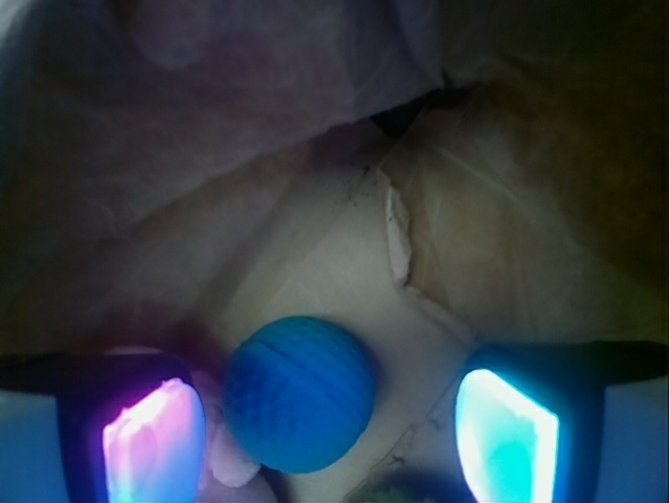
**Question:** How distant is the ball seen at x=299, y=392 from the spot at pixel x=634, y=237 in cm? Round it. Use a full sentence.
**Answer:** Going straight from the spot at pixel x=634, y=237 to the ball seen at x=299, y=392 covers 12 centimeters.

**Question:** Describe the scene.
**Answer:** A dimly lit close-up shows a textured blue round object between two gripper fingers, one glowing pink and violet and the other cyan. Behind it is a pale, creased surface that looks like paper or fabric, with a torn or folded edge and a small dark gap. Part of something green shows at the bottom edge.

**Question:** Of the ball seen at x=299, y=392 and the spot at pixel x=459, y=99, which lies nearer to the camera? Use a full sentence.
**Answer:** Between the ball seen at x=299, y=392 and the spot at pixel x=459, y=99, the lens is nearest to the ball seen at x=299, y=392.

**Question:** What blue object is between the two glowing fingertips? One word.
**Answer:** Ball

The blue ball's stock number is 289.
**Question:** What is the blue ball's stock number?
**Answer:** 289

